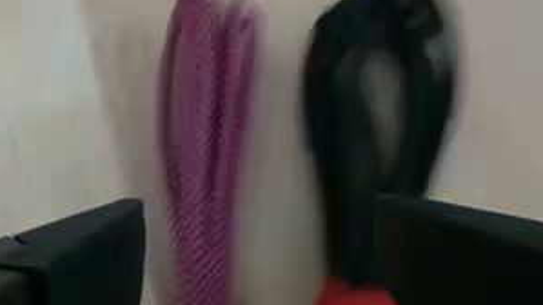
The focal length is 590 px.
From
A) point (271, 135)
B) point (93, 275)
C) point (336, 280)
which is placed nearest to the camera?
point (93, 275)

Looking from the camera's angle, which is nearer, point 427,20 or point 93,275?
point 93,275

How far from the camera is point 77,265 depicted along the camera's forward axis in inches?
2.81

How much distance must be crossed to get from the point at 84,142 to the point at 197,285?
0.174 ft

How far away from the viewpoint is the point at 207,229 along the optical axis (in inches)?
5.93

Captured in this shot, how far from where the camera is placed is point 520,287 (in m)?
0.073

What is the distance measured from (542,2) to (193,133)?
0.124 metres

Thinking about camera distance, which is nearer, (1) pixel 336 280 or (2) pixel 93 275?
(2) pixel 93 275

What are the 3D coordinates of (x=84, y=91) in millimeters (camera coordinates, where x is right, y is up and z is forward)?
(-56, 18, 170)

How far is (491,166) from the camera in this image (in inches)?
7.01

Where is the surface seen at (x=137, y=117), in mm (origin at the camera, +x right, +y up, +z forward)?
(-40, 10, 169)

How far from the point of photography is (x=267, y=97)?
177mm

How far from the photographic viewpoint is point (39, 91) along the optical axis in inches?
6.60

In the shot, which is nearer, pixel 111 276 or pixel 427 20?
pixel 111 276

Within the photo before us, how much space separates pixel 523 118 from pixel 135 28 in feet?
0.395

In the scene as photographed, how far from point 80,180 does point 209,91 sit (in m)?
0.045

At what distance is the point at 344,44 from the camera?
0.543 ft

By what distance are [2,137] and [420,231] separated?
0.123 m

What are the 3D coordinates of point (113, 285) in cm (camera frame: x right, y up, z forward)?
(-2.3, -2.0, 8.6)

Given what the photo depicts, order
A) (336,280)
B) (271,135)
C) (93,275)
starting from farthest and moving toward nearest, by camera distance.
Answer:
(271,135), (336,280), (93,275)

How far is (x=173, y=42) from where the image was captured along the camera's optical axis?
16.7cm

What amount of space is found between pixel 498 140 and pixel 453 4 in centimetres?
4.7

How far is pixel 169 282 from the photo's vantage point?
15.7 centimetres
